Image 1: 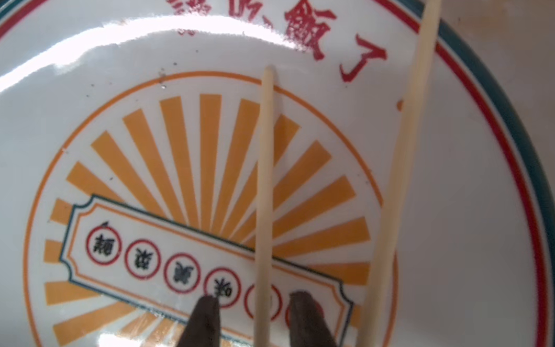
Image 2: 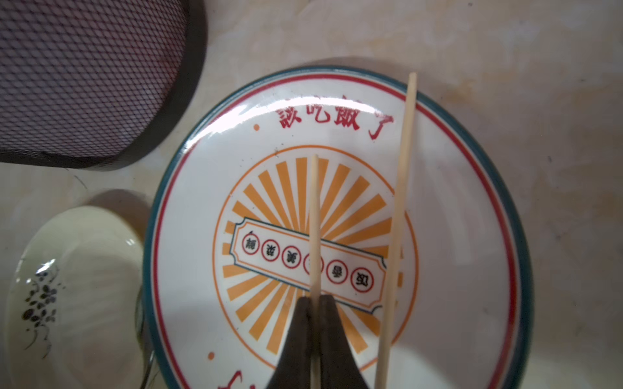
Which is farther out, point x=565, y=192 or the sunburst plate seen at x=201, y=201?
The sunburst plate seen at x=201, y=201.
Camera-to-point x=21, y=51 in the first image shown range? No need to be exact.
10 centimetres.
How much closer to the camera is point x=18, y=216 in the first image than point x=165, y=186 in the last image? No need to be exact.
2 centimetres.
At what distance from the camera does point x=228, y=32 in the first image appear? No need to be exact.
11 centimetres.
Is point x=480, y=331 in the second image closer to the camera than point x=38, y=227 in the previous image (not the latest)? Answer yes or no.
Yes.
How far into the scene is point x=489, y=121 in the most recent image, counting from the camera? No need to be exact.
12 centimetres.
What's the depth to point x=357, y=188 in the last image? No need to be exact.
13 centimetres.
